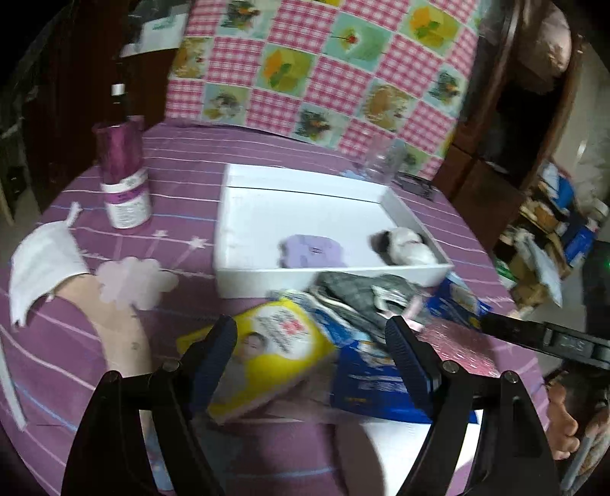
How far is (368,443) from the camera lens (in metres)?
0.098

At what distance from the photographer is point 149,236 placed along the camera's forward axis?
219 millimetres

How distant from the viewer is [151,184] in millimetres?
286

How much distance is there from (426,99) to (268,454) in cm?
65.5

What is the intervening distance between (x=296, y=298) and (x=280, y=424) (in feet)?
0.342

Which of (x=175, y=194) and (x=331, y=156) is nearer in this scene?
(x=175, y=194)

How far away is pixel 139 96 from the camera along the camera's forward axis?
1.359 feet

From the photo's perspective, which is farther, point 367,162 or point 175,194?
point 367,162

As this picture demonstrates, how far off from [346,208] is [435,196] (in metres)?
0.349

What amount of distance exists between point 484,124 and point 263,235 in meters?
0.703

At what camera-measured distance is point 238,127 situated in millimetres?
517

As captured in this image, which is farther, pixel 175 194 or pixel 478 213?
pixel 478 213

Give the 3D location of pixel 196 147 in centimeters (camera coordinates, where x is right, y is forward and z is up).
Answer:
(-23.8, 40.7, 22.4)

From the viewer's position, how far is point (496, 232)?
745mm

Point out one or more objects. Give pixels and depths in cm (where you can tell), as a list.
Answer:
- white sheet [400, 450]
- white-and-black plush [403, 246]: 26.5 cm
- yellow tissue pack [275, 343]: 15.2 cm
- white box [280, 280]: 19.3 cm
- white face mask [41, 263]
- blue pack [365, 381]: 13.3 cm

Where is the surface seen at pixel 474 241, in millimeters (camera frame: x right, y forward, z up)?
(372, 434, 33)

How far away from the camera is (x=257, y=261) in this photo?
0.235m

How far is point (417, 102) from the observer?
0.420 m
